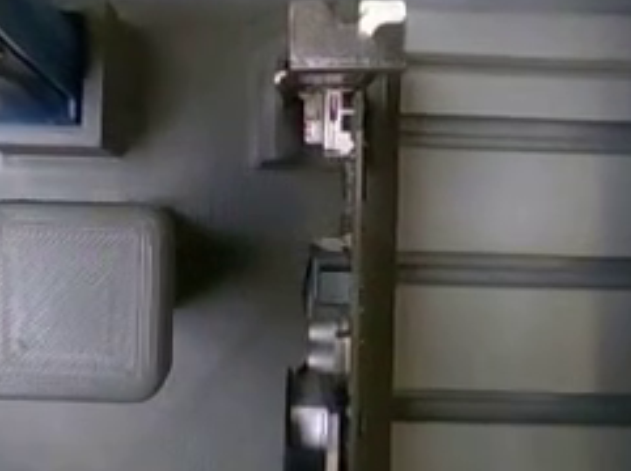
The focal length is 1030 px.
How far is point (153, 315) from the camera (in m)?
0.15
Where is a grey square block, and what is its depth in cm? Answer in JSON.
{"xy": [69, 325], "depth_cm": 14.8}
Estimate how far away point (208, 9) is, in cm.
29.3
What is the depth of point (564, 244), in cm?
29.9
